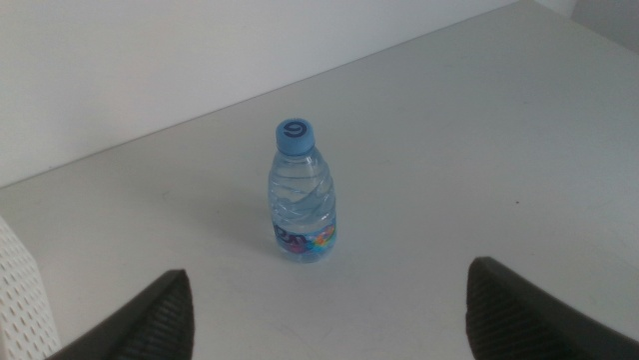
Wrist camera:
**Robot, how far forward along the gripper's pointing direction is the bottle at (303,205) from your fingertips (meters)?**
0.274

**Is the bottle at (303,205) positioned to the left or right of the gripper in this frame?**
left

